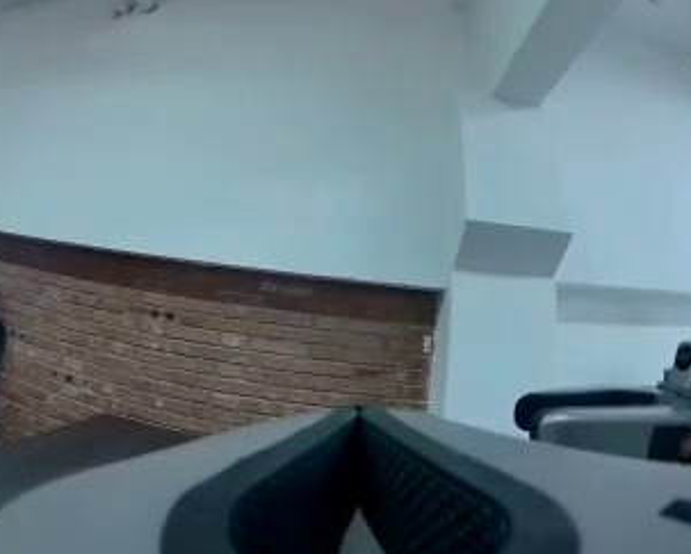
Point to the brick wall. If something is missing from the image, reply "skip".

(x=192, y=338)

